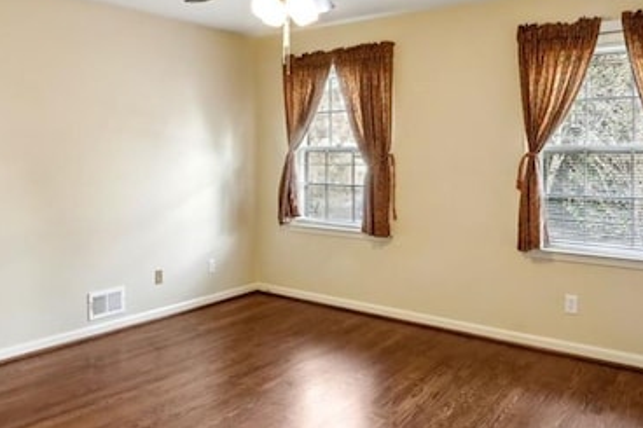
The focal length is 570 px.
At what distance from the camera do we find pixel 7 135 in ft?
12.2

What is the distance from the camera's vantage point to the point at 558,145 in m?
4.08

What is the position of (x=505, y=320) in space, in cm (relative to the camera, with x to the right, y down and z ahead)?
(135, 77, 438)

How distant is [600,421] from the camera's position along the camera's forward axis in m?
3.16

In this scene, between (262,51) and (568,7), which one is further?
(262,51)

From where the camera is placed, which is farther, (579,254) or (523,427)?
(579,254)

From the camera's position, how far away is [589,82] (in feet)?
13.0

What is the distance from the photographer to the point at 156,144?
4.71 metres

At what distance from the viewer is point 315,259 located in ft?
17.7

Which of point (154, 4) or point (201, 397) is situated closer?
point (201, 397)

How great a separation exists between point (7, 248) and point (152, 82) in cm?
173

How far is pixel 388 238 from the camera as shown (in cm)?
488

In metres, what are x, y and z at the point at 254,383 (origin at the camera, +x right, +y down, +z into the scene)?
(-0.42, 1.02, 3.54)

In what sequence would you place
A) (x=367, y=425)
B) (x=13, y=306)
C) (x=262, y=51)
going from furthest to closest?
1. (x=262, y=51)
2. (x=13, y=306)
3. (x=367, y=425)

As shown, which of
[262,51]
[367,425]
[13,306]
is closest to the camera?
[367,425]

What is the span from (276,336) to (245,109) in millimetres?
2293

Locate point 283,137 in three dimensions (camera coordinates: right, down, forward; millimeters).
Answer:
(-374, -761, 5515)

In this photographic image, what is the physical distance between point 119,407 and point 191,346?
3.31 feet

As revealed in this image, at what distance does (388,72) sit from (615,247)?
6.91 ft

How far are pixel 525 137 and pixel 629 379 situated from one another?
5.50 feet

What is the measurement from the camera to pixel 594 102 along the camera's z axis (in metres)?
3.94

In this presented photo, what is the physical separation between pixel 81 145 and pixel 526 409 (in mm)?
3428

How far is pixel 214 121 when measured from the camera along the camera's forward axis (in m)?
5.23
